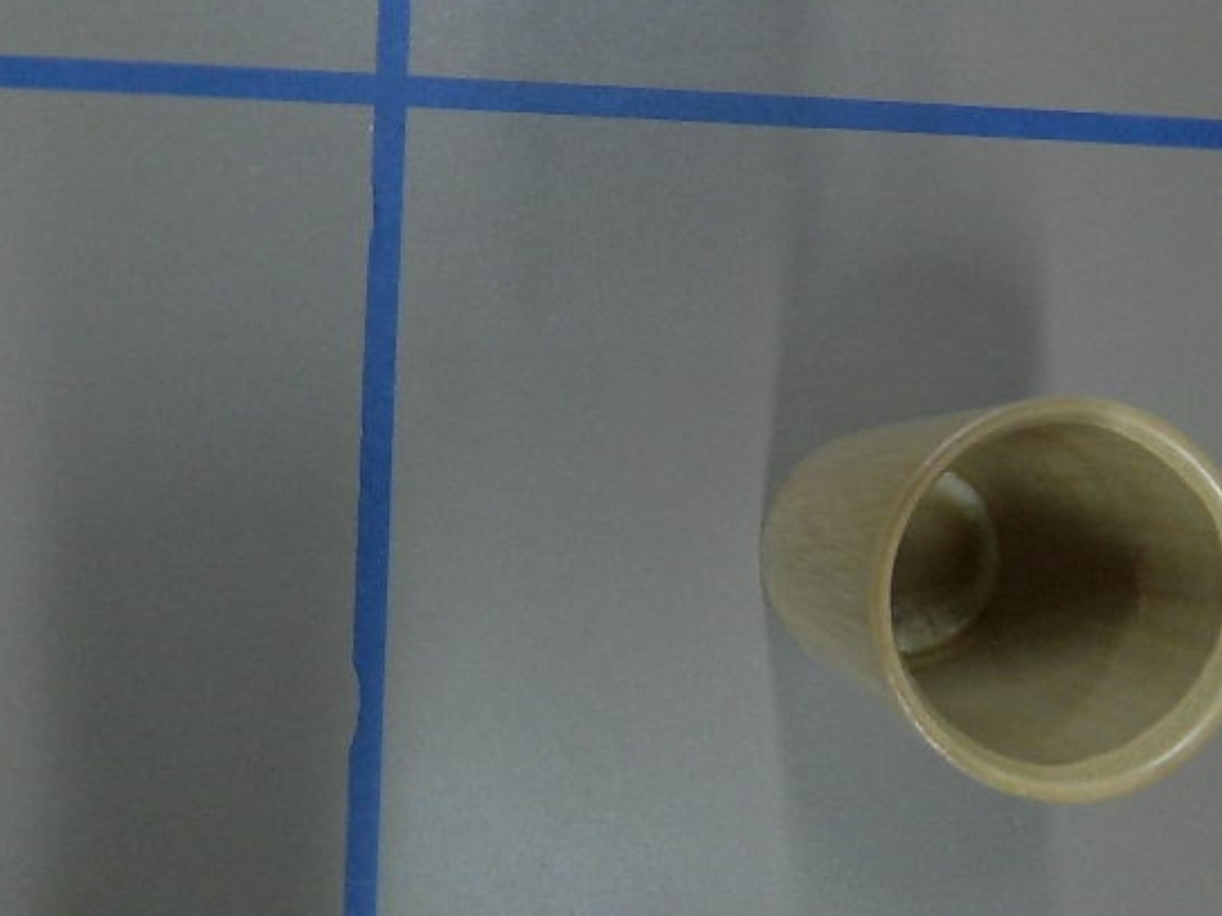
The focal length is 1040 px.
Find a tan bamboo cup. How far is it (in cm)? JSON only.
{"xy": [1025, 590], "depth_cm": 31.8}
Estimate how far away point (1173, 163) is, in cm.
35.2
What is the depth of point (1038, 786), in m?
0.210
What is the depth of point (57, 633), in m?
0.319
